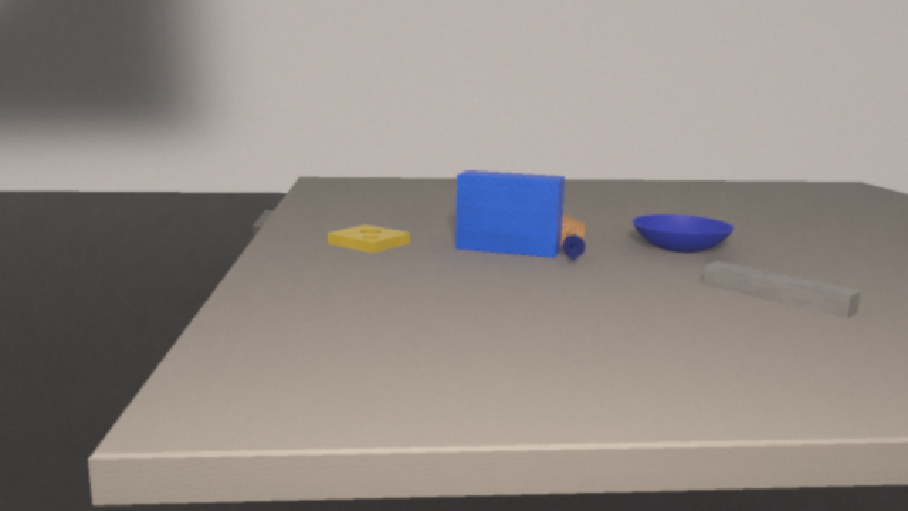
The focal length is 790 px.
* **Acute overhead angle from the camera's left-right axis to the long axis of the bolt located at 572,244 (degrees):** 82
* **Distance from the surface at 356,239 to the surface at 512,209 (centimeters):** 16.8
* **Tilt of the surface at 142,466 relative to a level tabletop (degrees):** 90
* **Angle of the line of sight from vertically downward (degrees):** 76
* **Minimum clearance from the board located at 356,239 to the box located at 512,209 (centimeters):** 5.5
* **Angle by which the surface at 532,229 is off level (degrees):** 90
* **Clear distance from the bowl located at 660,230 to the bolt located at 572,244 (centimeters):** 7.2
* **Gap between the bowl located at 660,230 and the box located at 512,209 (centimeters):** 8.5
